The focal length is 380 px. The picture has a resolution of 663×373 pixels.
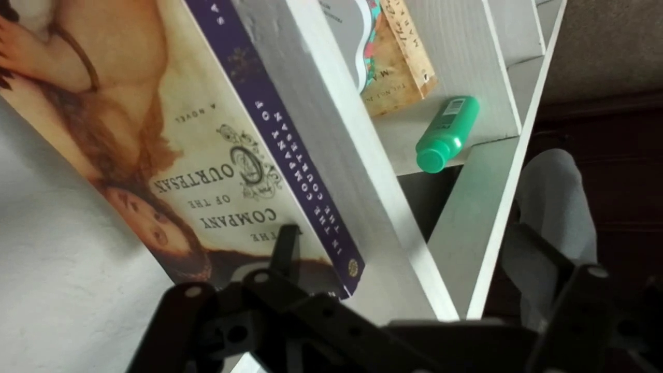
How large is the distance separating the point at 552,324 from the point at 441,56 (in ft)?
0.918

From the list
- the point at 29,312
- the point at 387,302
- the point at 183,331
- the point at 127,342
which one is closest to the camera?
the point at 183,331

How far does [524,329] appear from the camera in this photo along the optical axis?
0.094 meters

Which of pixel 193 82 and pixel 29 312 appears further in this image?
pixel 29 312

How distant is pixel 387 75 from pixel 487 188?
11.9cm

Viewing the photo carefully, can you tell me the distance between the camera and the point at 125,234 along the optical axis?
0.914 ft

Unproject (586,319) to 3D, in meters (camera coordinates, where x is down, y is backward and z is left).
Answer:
(0.030, -0.088, -0.059)

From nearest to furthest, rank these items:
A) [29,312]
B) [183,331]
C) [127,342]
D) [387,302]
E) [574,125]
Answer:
[183,331], [387,302], [29,312], [127,342], [574,125]

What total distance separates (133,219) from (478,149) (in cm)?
28.5

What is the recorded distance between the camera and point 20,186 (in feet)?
0.761

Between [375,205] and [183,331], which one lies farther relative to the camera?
[375,205]

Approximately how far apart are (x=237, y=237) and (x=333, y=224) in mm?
49

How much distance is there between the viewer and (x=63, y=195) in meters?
0.249

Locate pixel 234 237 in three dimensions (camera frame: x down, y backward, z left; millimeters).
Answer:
(22, -175, 46)

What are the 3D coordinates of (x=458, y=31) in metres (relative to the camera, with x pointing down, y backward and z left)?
(-0.127, -0.307, -0.100)

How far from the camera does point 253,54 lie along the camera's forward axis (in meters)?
0.130

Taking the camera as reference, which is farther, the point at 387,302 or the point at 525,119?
the point at 525,119

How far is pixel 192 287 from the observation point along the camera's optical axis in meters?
0.106

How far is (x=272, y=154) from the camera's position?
136mm

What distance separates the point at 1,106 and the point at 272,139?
0.200 meters

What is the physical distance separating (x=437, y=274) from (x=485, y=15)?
0.220 metres

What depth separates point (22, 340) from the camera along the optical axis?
230mm

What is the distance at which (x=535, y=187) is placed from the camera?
0.495 m
